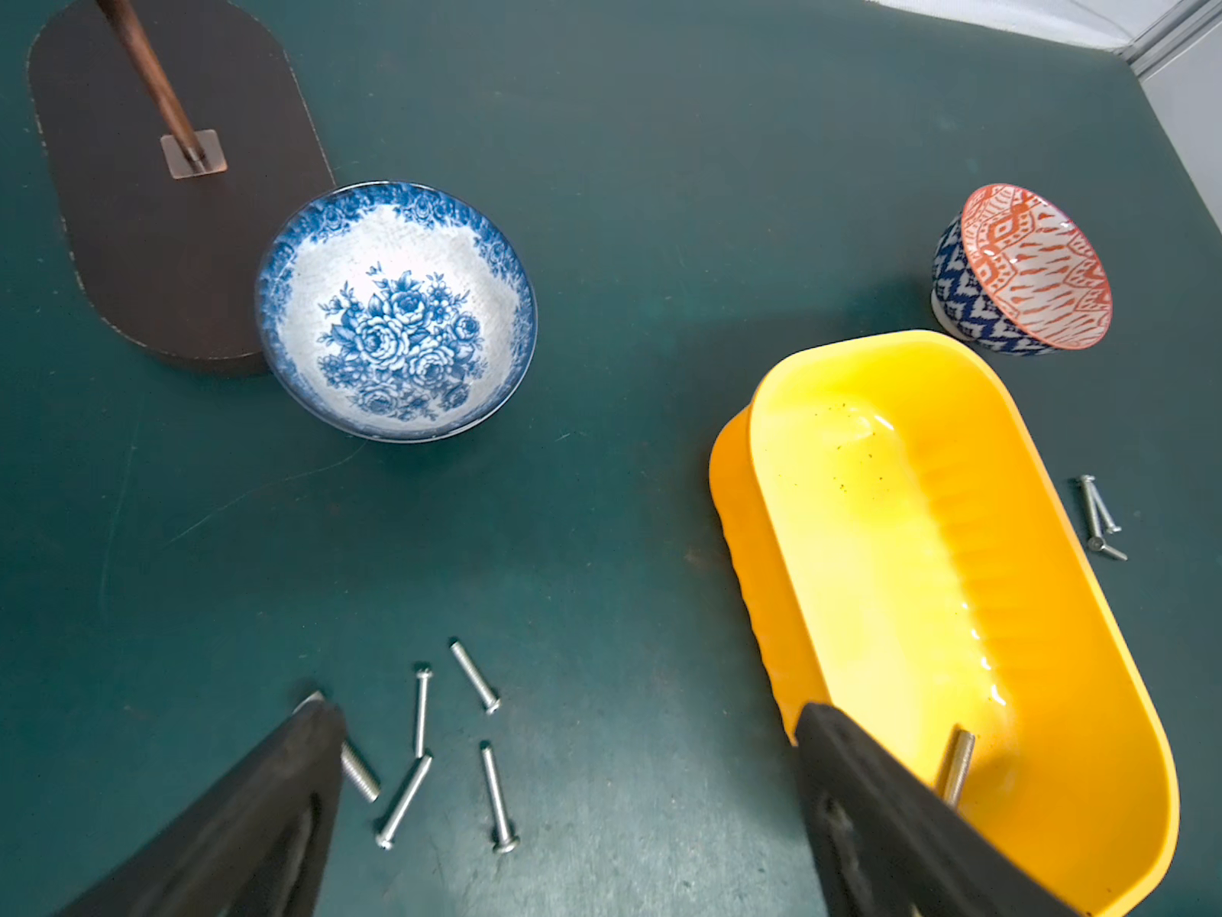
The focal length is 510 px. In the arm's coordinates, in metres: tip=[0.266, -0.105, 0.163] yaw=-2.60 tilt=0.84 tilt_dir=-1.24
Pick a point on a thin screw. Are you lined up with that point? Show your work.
Thin screw: at (458, 651)
Spot straight below the gripper: (495, 679)
Offset right in the picture ≈ -0.017 m
Offset up in the picture ≈ 0.012 m
Picture right, in the arm's axes = (cos(yaw), sin(yaw)) = (cos(-2.60), sin(-2.60)) = (-0.857, -0.516)
Picture up, in the arm's axes = (-sin(yaw), cos(yaw)) = (0.516, -0.857)
Move = offset right × picture right + offset up × picture up = -0.017 × (-0.857, -0.516) + 0.012 × (0.516, -0.857) = (0.021, -0.002) m
New position = tip + move = (0.266, -0.105) + (0.021, -0.002) = (0.287, -0.107) m
Length of the move = √(0.021² + (-0.002)²) = 0.021 m
Lined up (within 0.02 m)? 0.021 ≥ 0.02, so no
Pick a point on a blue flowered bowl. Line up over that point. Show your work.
Blue flowered bowl: at (397, 310)
Spot straight below the gripper: (495, 679)
Offset right in the picture ≈ -0.059 m
Offset up in the picture ≈ 0.165 m
Picture right, in the arm's axes = (cos(yaw), sin(yaw)) = (cos(-2.60), sin(-2.60)) = (-0.857, -0.516)
Picture up, in the arm's axes = (-sin(yaw), cos(yaw)) = (0.516, -0.857)
Move = offset right × picture right + offset up × picture up = -0.059 × (-0.857, -0.516) + 0.165 × (0.516, -0.857) = (0.136, -0.111) m
New position = tip + move = (0.266, -0.105) + (0.136, -0.111) = (0.402, -0.216) m
Length of the move = √(0.136² + (-0.111)²) = 0.176 m
Lined up already (within 0.02 m)? 0.176 ≥ 0.02, so no
